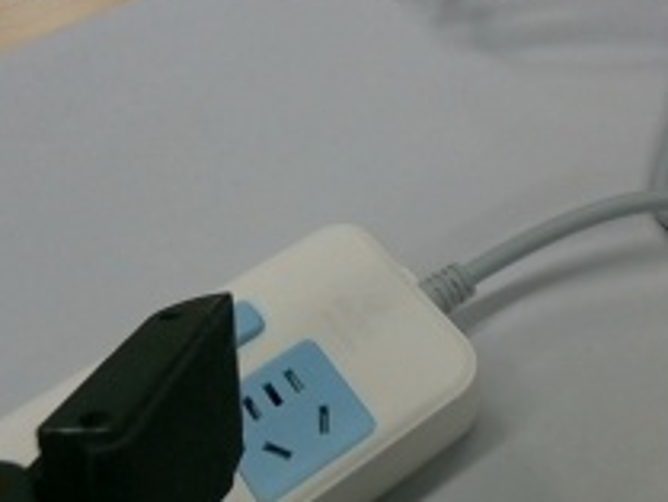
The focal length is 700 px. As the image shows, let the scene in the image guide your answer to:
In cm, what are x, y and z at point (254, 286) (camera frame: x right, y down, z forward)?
(-2.2, 1.0, 20.6)

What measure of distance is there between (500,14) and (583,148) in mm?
94

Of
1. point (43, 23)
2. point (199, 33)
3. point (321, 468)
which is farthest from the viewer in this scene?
point (43, 23)

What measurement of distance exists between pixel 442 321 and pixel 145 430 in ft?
0.41

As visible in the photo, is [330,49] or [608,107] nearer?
[608,107]

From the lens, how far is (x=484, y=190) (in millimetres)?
255

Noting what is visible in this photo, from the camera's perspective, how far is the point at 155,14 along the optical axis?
36.1 cm

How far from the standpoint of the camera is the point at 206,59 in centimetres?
33.1

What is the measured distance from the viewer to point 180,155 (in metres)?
0.29

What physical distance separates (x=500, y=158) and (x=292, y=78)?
0.10m

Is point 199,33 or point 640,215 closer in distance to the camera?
point 640,215

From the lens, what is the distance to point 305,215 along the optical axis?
0.26 meters

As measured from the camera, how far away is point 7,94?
33.7 cm

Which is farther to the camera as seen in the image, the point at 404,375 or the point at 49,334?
the point at 49,334

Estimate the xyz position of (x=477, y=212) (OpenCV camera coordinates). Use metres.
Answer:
(0.053, -0.014, 0.249)

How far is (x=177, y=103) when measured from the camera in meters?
0.31

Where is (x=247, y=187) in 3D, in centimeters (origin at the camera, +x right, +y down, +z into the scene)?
(-3.2, -2.4, 27.5)

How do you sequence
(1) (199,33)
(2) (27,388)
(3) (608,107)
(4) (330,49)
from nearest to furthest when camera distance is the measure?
1. (2) (27,388)
2. (3) (608,107)
3. (4) (330,49)
4. (1) (199,33)

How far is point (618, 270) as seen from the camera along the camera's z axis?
0.731 feet

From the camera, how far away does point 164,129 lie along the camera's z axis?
30.4 centimetres

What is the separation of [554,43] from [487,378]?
169 millimetres

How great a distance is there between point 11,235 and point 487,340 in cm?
18.5

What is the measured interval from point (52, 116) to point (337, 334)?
19.7cm
